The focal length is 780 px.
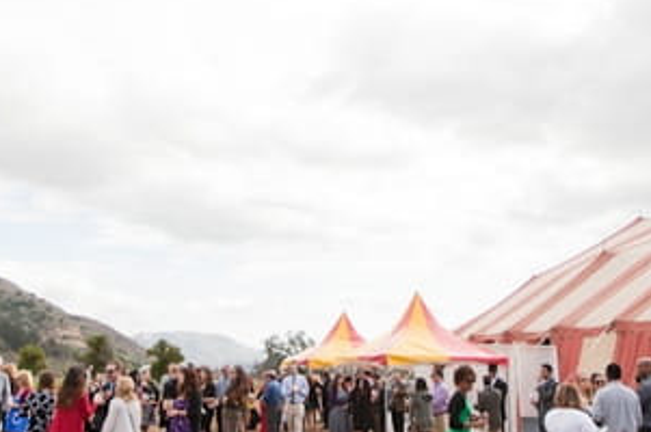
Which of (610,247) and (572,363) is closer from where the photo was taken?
(572,363)

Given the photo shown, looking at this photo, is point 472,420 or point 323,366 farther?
point 323,366

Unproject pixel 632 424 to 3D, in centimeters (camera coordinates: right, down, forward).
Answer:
(290, 195, 745)

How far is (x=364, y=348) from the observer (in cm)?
1777

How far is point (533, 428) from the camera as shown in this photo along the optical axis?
45.1 feet

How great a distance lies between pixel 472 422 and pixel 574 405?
2.90 feet

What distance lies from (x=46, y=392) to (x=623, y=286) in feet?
38.4

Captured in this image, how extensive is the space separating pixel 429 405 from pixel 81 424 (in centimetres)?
593

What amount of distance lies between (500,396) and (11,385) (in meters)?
7.89

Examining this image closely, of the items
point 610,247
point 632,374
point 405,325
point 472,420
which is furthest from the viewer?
point 610,247

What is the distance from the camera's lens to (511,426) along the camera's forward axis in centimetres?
1599

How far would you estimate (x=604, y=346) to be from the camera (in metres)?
14.9

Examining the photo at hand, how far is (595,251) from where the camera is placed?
2016 centimetres

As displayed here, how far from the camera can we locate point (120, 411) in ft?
26.3

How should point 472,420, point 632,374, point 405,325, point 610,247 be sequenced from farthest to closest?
point 610,247 > point 405,325 > point 632,374 > point 472,420

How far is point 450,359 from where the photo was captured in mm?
14986

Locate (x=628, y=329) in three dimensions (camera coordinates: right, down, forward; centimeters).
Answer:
(539, 201, 1394)

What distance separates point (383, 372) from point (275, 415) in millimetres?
9291

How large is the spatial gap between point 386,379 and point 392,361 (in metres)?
6.65

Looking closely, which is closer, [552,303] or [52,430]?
[52,430]

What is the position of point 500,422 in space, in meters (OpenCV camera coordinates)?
(2.85, 3.33, 12.88)

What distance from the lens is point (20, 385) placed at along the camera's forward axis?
12.1 meters

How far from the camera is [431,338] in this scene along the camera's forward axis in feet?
52.5
